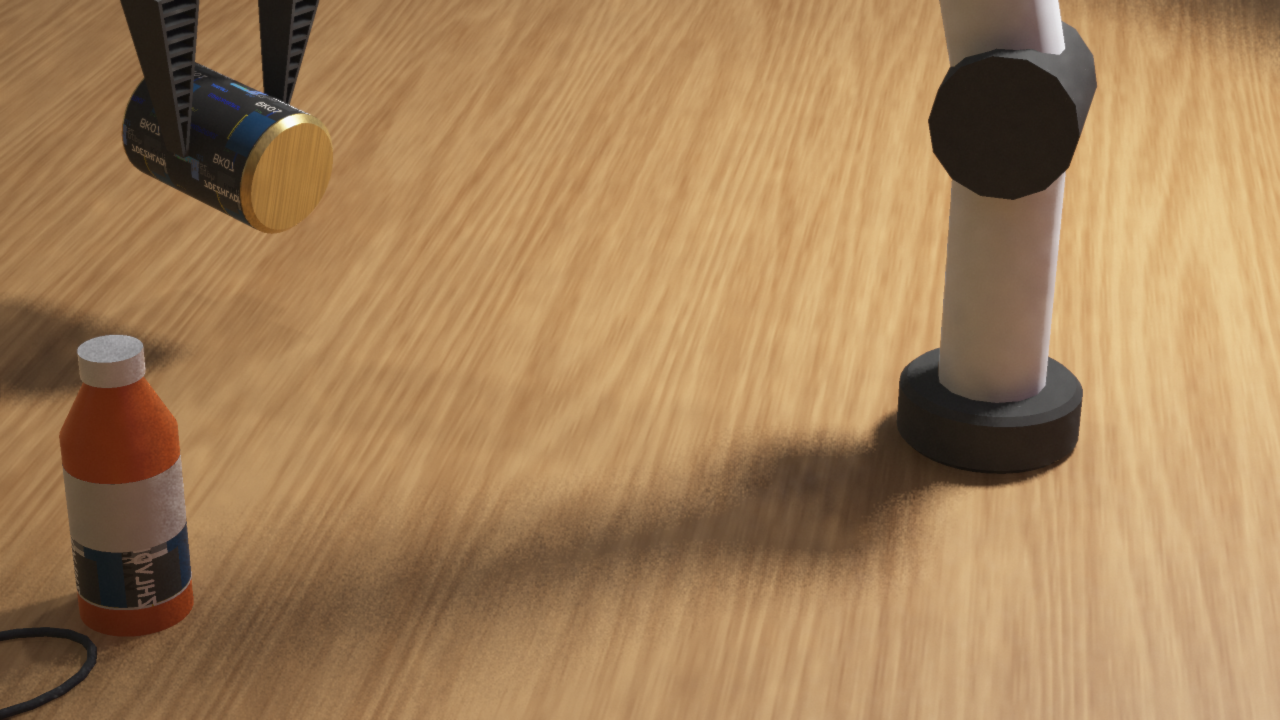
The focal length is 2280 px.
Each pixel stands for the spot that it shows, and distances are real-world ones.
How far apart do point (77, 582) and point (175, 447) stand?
0.087 m

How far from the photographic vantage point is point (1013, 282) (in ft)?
4.007

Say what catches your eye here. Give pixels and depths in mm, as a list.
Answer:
- can [236,152]: 1303 mm

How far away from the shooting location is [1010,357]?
1241 millimetres

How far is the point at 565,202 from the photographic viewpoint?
1.606m

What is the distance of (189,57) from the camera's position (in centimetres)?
128.6

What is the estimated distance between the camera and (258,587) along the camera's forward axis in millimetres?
1139

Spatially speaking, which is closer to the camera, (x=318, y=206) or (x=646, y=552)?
(x=646, y=552)

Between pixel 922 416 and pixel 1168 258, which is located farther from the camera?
pixel 1168 258

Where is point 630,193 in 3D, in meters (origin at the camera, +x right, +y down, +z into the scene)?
(-0.007, -0.118, 1.623)

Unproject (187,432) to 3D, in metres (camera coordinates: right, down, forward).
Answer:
(-0.256, 0.041, 1.288)

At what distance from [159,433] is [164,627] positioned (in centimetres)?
10.2

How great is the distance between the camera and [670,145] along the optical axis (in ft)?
5.614

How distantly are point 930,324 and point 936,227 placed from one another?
160 mm

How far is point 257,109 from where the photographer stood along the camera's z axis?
1317 mm

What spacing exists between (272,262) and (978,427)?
514 millimetres

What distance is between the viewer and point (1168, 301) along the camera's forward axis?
1461 mm

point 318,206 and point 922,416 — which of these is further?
point 318,206
